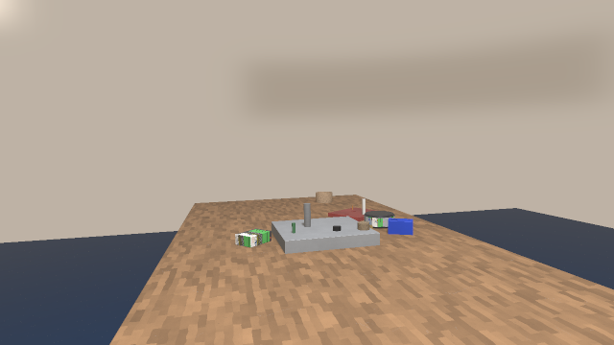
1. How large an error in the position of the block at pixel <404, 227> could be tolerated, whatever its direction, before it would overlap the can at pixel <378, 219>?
About 2.4 centimetres
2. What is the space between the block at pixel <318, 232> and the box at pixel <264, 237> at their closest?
About 1.3 centimetres
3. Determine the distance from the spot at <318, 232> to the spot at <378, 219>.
About 21.6 centimetres
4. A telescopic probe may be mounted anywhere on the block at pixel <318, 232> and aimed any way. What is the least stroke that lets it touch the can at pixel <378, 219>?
About 4.0 centimetres
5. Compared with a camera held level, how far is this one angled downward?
About 4°
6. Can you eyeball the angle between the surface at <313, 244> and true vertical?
About 0°
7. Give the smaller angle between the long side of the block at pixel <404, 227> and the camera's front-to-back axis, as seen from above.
About 74°
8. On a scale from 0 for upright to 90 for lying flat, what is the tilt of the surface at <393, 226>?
About 2°
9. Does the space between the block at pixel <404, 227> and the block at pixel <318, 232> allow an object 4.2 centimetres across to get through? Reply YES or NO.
YES
